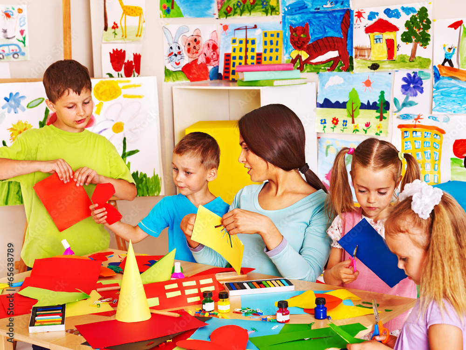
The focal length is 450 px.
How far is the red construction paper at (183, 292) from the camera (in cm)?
129.0
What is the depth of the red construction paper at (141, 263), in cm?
162.9
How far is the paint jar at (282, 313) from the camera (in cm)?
114.6
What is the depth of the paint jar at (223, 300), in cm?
121.0
